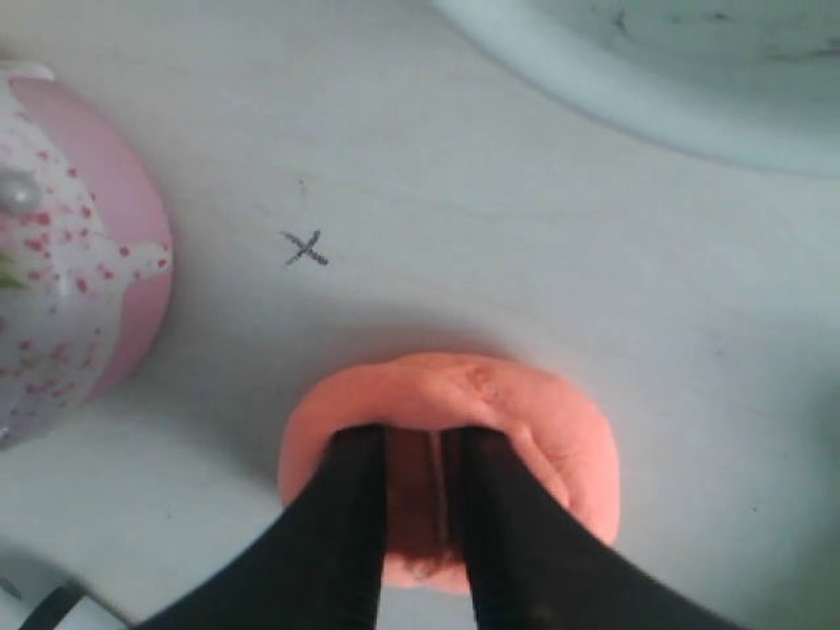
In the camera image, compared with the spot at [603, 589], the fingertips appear higher.
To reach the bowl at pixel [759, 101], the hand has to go right.
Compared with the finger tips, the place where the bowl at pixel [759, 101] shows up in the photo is higher.
